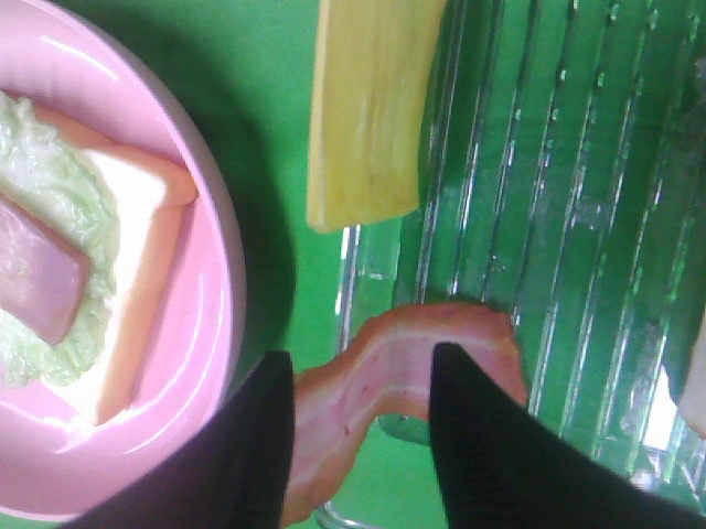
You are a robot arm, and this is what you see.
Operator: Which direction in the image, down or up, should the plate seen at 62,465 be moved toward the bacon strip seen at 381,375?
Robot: up
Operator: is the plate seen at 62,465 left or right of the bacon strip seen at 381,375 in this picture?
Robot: left
